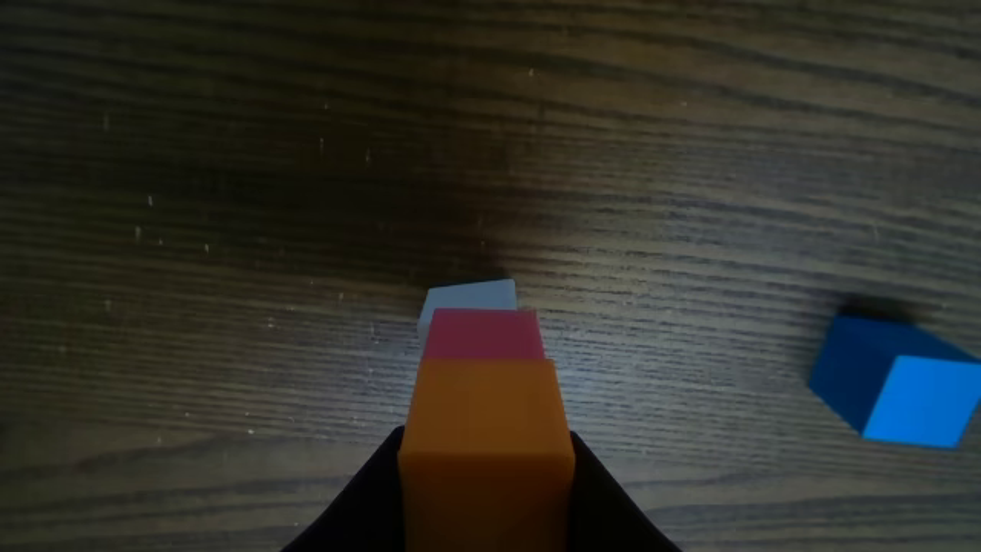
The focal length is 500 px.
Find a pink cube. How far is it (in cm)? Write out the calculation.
Location: (482, 333)
Opposite edges: (428, 332), (540, 334)
Size in pixels = sqrt((540 - 428)^2 + (334 - 332)^2) = 112 px
Actual size: about 2.5 cm
Distance = focal length * actual size / size in pixels = 500 * 2.5 / 112 = 11.2 cm
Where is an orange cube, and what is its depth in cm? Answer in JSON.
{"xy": [486, 437], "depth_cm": 7.8}
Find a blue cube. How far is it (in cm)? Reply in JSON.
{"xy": [892, 381], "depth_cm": 12.9}
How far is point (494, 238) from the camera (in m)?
0.146
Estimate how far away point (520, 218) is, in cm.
14.4
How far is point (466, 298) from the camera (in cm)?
14.3
